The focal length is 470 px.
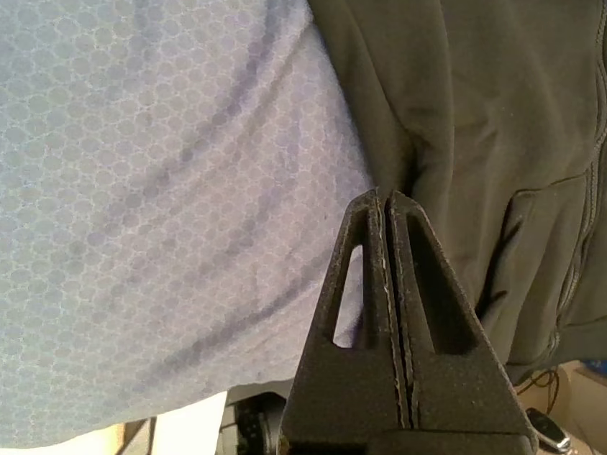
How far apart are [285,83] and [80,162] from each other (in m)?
0.100

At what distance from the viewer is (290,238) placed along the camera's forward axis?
25.5 centimetres

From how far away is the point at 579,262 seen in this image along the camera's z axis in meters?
0.376

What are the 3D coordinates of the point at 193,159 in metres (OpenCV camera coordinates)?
(-0.050, -0.031, 0.219)

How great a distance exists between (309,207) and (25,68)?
13.8 cm

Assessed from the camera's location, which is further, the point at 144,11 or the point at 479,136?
the point at 479,136

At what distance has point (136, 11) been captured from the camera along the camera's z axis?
196 mm

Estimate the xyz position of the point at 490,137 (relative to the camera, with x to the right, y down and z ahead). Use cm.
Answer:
(11.9, -5.7, 28.8)

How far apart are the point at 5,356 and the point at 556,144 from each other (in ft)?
1.107

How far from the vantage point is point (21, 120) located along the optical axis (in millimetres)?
189

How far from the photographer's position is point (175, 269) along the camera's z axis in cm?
23.3

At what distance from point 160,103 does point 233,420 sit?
61.8 cm

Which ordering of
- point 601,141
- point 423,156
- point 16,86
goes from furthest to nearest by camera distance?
point 601,141 > point 423,156 > point 16,86

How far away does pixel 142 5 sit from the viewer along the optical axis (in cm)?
19.6

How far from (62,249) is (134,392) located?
9.3 centimetres

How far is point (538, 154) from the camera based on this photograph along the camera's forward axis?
30.6 cm

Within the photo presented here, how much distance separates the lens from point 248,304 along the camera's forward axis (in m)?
0.257

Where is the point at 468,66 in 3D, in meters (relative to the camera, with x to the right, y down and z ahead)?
(0.099, -0.097, 0.272)

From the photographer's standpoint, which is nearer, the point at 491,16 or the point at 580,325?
the point at 491,16

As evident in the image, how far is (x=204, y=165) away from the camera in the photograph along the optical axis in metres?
0.222

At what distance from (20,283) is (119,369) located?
2.61 inches

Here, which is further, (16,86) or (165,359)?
(165,359)

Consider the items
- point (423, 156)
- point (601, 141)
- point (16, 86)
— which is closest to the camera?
point (16, 86)
